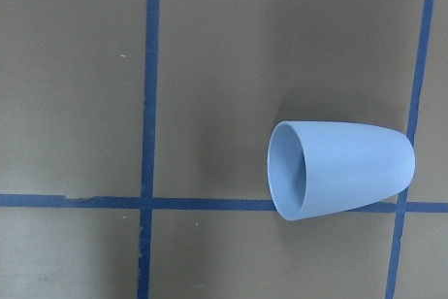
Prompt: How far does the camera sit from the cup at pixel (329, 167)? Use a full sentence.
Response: Along the camera's viewing axis, the cup at pixel (329, 167) is 33.6 centimeters out.

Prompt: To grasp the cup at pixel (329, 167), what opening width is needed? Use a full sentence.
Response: The physical width of the cup at pixel (329, 167) comes out to 7.0 centimeters.

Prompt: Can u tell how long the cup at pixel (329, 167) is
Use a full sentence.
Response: The object referred to as the cup at pixel (329, 167) is roughly 12.1 centimeters long.

